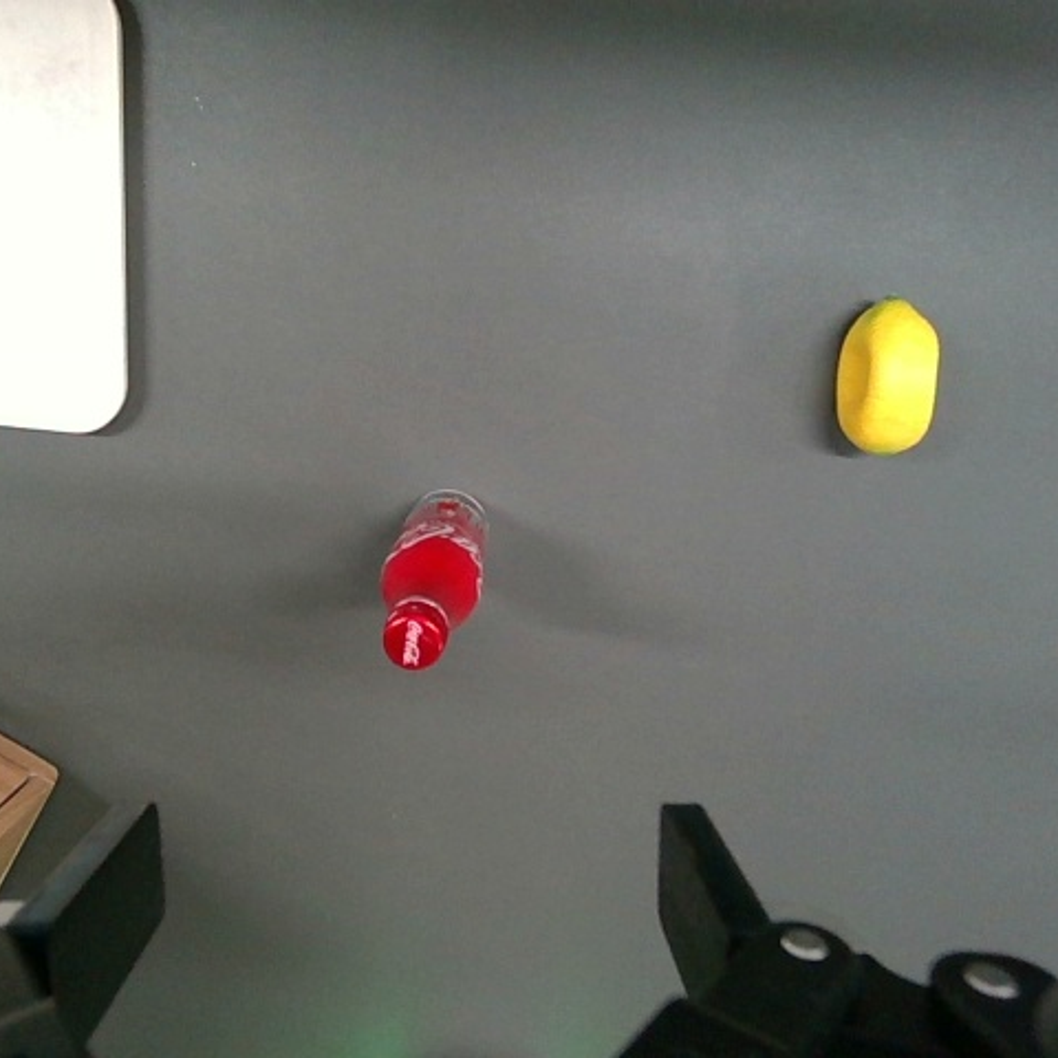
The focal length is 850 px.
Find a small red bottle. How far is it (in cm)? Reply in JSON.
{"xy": [430, 583], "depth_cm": 41.1}
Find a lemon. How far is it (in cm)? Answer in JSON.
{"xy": [887, 380], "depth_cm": 46.8}
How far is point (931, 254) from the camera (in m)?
0.490
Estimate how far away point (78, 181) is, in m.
0.509
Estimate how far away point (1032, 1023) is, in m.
0.084
